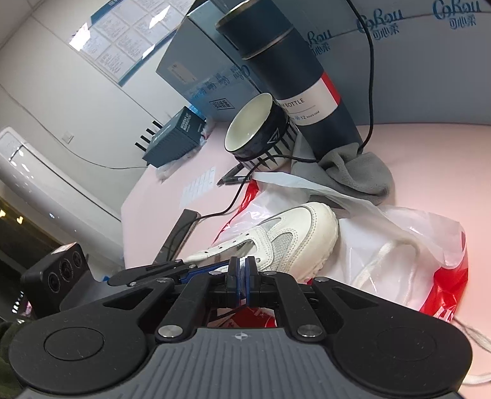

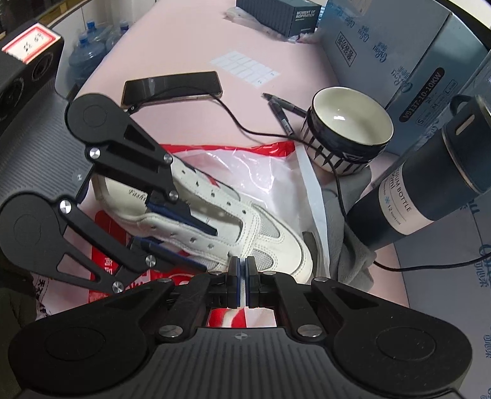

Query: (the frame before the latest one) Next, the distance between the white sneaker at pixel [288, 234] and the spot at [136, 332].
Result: About 18.1 cm.
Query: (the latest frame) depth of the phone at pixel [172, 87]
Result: About 33.8 cm.
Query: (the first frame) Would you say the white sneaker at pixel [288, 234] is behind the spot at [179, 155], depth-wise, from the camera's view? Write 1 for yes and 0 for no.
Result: 0
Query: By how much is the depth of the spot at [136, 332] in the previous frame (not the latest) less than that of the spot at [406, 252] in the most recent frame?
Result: 21.3 cm.
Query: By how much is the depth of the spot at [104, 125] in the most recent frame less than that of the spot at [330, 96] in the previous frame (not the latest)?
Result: 9.1 cm.
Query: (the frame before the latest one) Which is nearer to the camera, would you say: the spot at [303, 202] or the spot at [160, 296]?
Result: The spot at [160, 296].
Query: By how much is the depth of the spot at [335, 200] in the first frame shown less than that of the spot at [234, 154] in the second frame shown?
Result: 5.8 cm.
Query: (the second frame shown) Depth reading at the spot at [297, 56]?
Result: About 47.2 cm.
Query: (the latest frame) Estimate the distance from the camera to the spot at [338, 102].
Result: About 30.5 cm.
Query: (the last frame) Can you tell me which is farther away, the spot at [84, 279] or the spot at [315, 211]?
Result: The spot at [315, 211].
